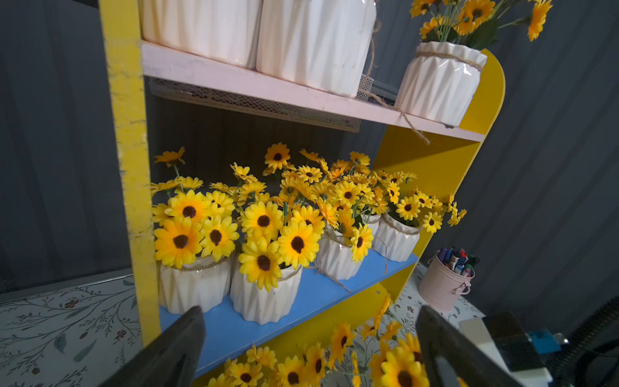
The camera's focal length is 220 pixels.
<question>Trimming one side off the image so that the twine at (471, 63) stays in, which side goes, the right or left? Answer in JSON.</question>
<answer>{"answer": "left"}</answer>
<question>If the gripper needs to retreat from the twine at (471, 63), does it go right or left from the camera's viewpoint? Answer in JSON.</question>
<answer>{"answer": "left"}</answer>
